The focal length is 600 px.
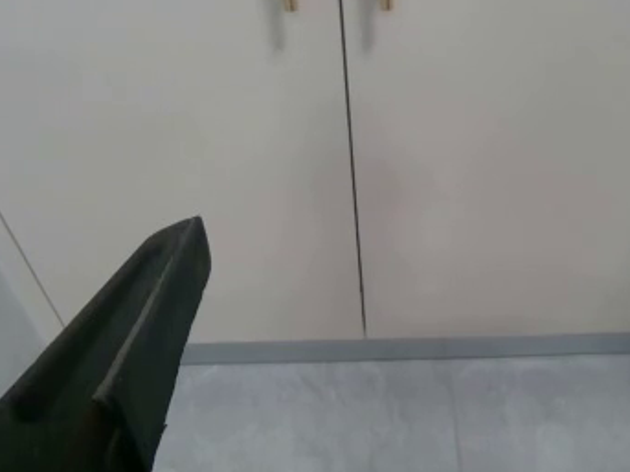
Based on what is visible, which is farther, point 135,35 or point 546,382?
point 546,382

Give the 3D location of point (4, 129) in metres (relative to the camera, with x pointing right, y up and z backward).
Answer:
(-0.316, 0.109, -0.664)

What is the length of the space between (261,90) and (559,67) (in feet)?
0.998

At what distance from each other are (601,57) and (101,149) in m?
0.532

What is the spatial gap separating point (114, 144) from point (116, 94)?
0.199 feet

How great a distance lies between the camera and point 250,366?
1.015m

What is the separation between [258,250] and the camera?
77.3cm

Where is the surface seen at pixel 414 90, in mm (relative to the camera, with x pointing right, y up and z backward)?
(104, 150, -618)

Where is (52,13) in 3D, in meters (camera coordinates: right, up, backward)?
(-0.235, 0.201, -0.583)

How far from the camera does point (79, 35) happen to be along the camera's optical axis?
1.952ft

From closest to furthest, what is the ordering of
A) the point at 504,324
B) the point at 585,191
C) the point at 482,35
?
1. the point at 482,35
2. the point at 585,191
3. the point at 504,324

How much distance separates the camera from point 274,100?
63.1 centimetres

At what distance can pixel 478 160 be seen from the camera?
669 millimetres

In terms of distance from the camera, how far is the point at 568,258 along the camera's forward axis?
30.05 inches

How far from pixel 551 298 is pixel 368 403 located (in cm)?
33.1

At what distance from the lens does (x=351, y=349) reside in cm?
99.1

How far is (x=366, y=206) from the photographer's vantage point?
720 mm

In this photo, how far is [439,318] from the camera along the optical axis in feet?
2.801

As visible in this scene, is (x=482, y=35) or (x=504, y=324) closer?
(x=482, y=35)

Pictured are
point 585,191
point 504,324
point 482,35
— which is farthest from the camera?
point 504,324

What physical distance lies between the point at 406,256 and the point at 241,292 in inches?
9.04

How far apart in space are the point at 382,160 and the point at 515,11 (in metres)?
0.207

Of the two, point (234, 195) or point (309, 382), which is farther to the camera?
point (309, 382)
